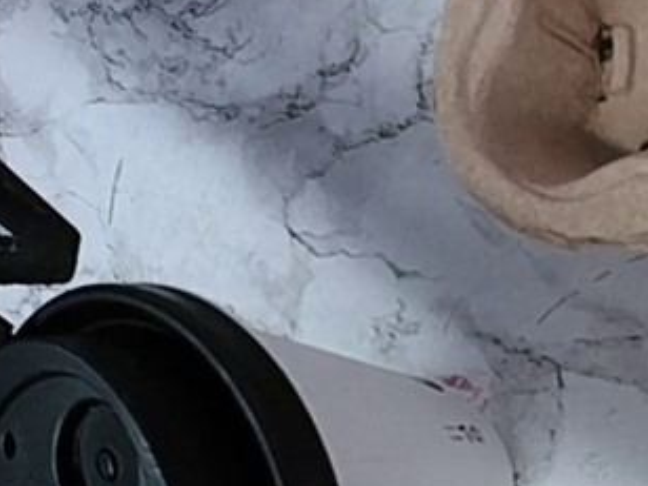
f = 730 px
distance from camera to the point at (556, 293)	191 millimeters.
straight-line distance the point at (630, 17) to the point at (468, 209)	73 millimeters.
the point at (447, 234) range from camera	214 millimeters.
the point at (630, 17) distance from viewpoint	176 millimeters.
the point at (66, 419) compared to the point at (468, 209), nearer	The point at (66, 419).
deeper of the point at (179, 451) and the point at (30, 76)	The point at (30, 76).
the point at (447, 234) to the point at (66, 419) straight line	137 millimeters.
line length the point at (30, 76) to the point at (179, 451)	334 millimeters.
